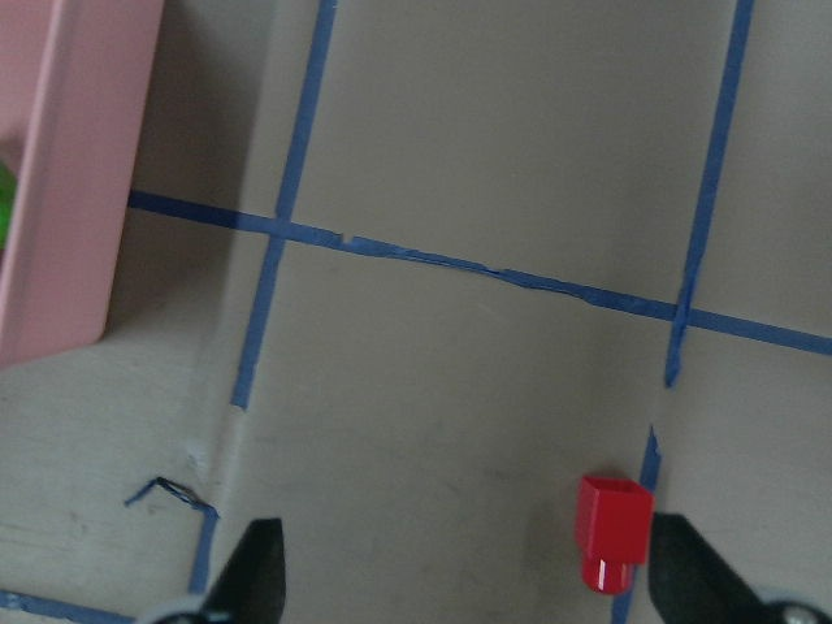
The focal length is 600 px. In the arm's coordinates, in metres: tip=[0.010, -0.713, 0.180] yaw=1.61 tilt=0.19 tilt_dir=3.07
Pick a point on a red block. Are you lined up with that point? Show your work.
Red block: pixel (614, 519)
Spot straight below the gripper: (435, 438)
Offset right in the image ≈ 0.092 m
Offset up in the image ≈ -0.040 m
Image right, in the arm's axes = (cos(yaw), sin(yaw)) = (cos(1.61), sin(1.61)) = (-0.039, 0.999)
Image up, in the arm's axes = (-sin(yaw), cos(yaw)) = (-0.999, -0.039)
Move = offset right · image right + offset up · image up = 0.092 · (-0.039, 0.999) + (-0.040) · (-0.999, -0.039) = (0.036, 0.093) m
Goal = tip + move = (0.010, -0.713) + (0.036, 0.093) = (0.046, -0.620) m
Distance to move = √(0.036² + 0.093²) = 0.100 m
Lined up (within 0.02 m)? 0.100 ≥ 0.02, so no
